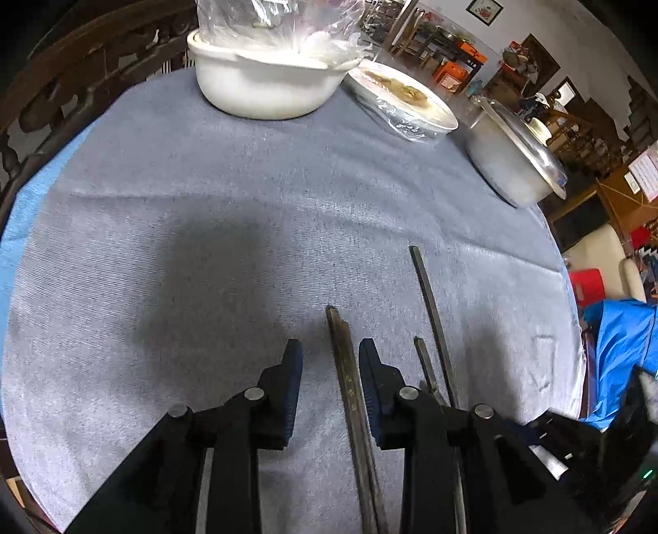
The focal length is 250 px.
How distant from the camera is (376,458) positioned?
0.138 meters

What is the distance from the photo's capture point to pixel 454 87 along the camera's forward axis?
257.6 centimetres

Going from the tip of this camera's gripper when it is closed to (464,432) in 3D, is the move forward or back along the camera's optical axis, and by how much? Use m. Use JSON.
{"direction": "back", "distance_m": 0.066}

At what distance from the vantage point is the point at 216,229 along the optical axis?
159 millimetres

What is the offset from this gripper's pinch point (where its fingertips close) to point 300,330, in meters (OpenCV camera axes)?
(-0.017, -0.004, 0.025)

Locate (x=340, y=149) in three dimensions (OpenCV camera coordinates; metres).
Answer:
(0.012, -0.135, 0.231)

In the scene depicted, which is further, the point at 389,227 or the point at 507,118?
the point at 507,118

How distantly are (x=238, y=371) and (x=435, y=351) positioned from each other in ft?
0.480

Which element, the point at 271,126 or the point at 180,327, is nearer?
the point at 180,327

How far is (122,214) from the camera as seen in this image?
13.7cm

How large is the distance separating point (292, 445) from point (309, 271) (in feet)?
0.373

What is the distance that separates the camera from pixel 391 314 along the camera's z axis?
0.181 metres

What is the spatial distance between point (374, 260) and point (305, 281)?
5.9 cm

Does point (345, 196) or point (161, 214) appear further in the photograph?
point (345, 196)

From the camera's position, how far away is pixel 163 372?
0.386ft

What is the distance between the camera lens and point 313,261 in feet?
0.576

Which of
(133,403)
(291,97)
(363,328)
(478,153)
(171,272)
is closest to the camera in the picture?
(133,403)

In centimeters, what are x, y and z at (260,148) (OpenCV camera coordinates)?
(-6.1, -12.1, 19.9)

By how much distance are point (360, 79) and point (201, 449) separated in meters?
0.407

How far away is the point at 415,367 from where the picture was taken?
172 millimetres

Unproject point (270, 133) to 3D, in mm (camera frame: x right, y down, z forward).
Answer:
(-56, -145, 210)

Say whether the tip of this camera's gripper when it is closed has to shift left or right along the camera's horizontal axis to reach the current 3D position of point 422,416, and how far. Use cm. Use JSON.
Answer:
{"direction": "right", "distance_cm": 3.0}

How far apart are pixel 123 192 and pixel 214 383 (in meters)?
0.163

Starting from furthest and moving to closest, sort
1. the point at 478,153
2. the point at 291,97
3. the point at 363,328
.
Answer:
1. the point at 478,153
2. the point at 291,97
3. the point at 363,328

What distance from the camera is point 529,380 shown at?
0.214 metres

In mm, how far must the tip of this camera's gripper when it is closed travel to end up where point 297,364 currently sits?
30

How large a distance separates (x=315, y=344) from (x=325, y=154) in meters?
0.175
